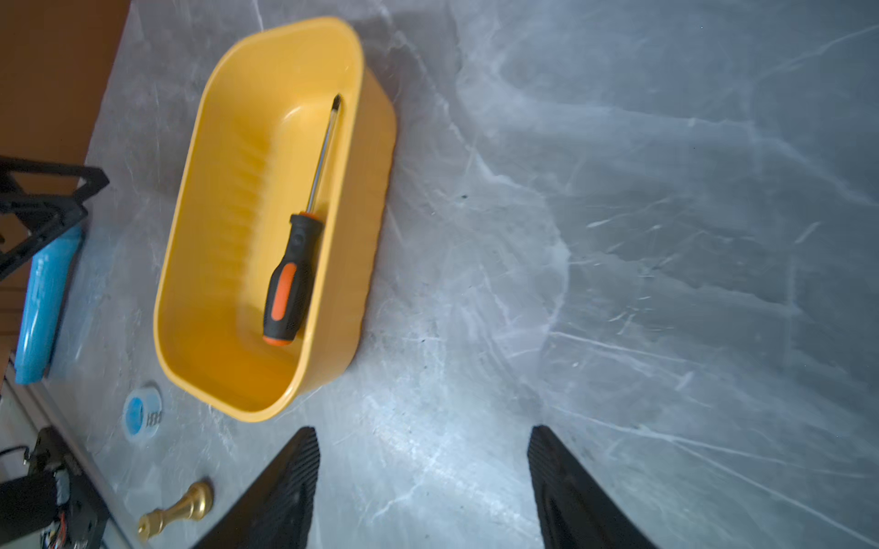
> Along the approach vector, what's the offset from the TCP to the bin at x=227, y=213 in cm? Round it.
It's 20 centimeters.
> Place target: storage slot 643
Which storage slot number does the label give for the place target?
Slot 643
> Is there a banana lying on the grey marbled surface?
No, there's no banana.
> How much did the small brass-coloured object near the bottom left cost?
The photo can't show what it cost.
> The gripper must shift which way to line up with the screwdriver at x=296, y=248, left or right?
left
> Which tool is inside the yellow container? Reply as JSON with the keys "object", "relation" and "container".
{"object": "screwdriver", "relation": "in", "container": "yellow container"}
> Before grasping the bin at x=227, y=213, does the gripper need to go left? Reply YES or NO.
YES
